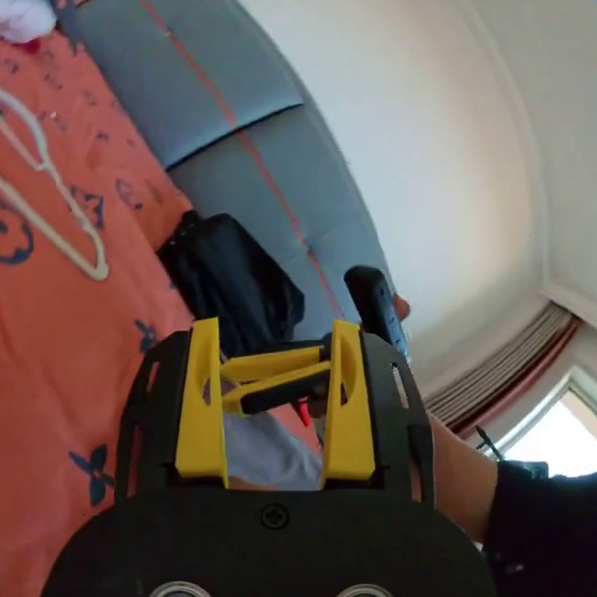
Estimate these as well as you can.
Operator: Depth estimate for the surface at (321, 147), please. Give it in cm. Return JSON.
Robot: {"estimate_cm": 97.5}
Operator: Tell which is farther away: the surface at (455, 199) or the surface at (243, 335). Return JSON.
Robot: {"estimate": "surface at (455, 199)"}
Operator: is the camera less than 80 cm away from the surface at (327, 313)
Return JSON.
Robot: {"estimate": false}
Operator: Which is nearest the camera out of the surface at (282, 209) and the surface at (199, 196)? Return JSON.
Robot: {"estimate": "surface at (199, 196)"}
